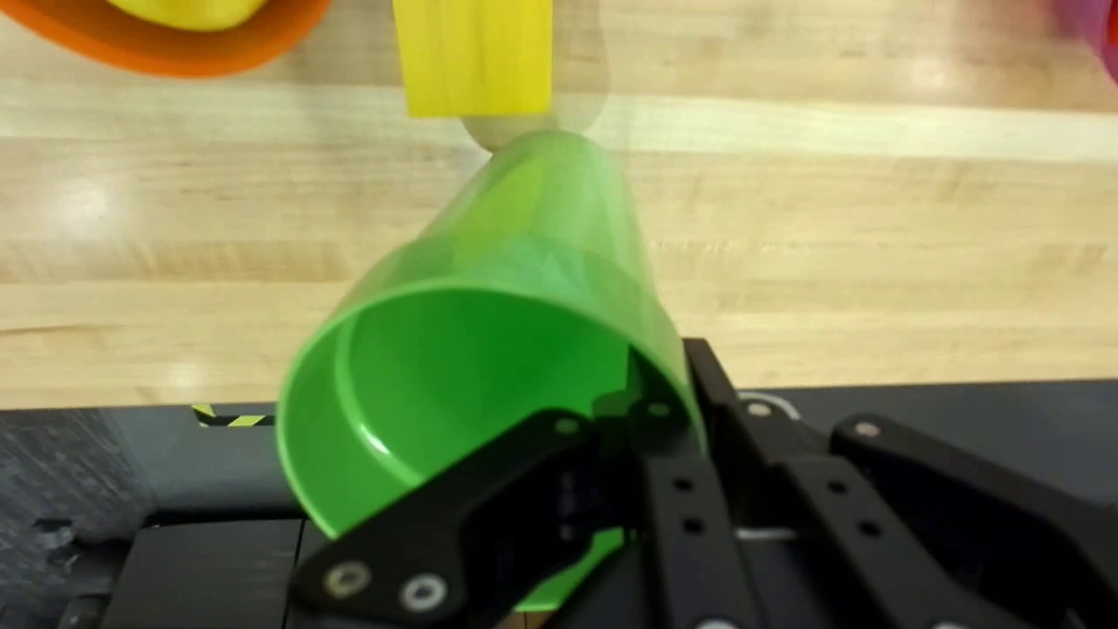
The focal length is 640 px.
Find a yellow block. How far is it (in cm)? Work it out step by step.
Position in the image: (479, 56)
Edge pixels: (400, 58), (552, 58)
Apparent span = 552 - 400 = 152 px
Actual span: about 5.0 cm
Distance = focal length * actual span / apparent span = 640 * 5.0 / 152 = 21.1 cm
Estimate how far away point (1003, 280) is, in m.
0.38
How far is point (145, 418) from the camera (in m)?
1.75
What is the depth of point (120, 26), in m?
0.19
